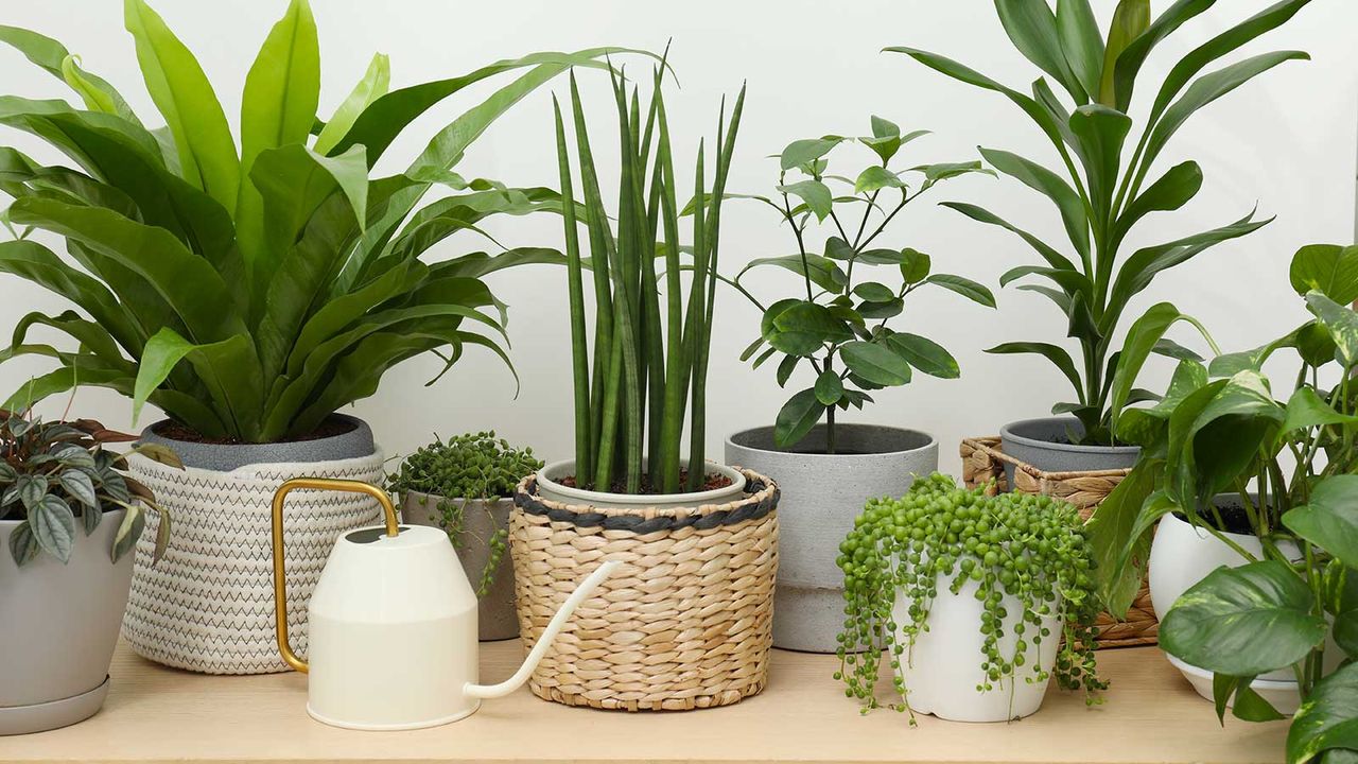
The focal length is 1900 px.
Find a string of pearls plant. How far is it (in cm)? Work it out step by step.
Pixel: (955, 557)
Opposite edges: (847, 579), (1091, 588)
Apparent size = sqrt((1091 - 847)**2 + (588 - 579)**2) = 244 px
True size ~ 19.1 cm
Depth = focal length * true size / apparent size = 1900 * 19.1 / 244 = 148.7 cm
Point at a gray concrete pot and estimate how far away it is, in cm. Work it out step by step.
Pixel: (825, 514)
Opposite edges: (782, 647), (856, 424)
Apparent size = sqrt((856 - 782)**2 + (647 - 424)**2) = 235 px
True size ~ 20.2 cm
Depth = focal length * true size / apparent size = 1900 * 20.2 / 235 = 163.3 cm
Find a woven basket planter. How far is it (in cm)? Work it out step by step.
Pixel: (650, 598)
Opposite edges: (515, 593), (770, 604)
Apparent size = sqrt((770 - 515)**2 + (604 - 593)**2) = 255 px
True size ~ 20.2 cm
Depth = focal length * true size / apparent size = 1900 * 20.2 / 255 = 150.5 cm
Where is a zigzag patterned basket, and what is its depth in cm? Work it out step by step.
Pixel: (233, 560)
Opposite edges: (136, 650), (381, 454)
Apparent size = sqrt((381 - 136)**2 + (650 - 454)**2) = 314 px
True size ~ 25.9 cm
Depth = focal length * true size / apparent size = 1900 * 25.9 / 314 = 156.7 cm
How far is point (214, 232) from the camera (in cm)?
153.2
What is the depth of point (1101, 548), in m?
1.545
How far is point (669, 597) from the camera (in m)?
1.485
